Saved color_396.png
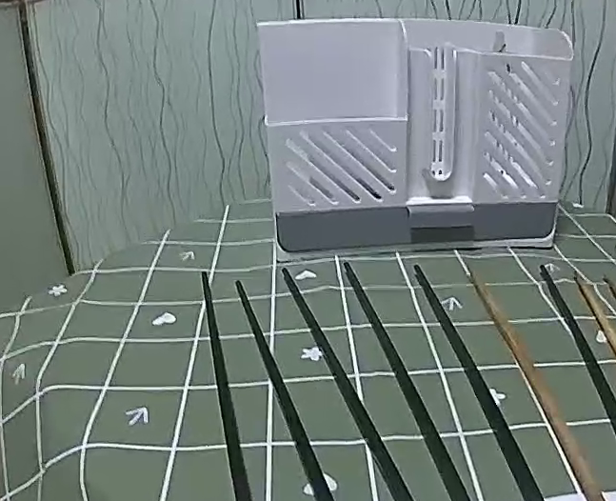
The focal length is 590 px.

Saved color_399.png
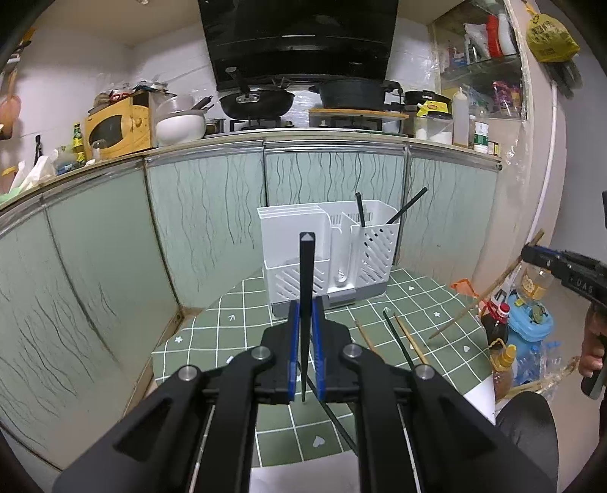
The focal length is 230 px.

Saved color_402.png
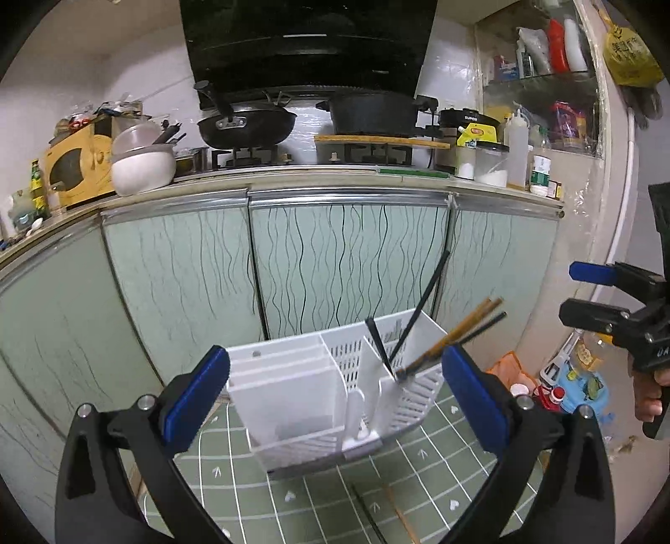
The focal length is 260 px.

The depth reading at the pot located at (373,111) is 62.2 centimeters.
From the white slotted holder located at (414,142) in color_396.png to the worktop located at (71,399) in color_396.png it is 30.1 centimeters.
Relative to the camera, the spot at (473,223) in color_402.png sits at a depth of 54.1 centimeters.
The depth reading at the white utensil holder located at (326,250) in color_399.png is 37.8 centimeters.
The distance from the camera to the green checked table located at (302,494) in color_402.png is 24.2 centimeters.
